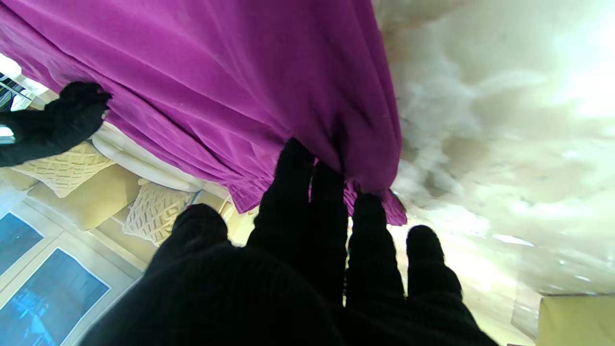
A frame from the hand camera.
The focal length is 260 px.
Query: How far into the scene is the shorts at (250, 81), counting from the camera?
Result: 103 millimetres
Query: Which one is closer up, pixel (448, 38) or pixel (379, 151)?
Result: pixel (448, 38)
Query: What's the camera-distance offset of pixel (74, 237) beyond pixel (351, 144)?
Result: 570 millimetres
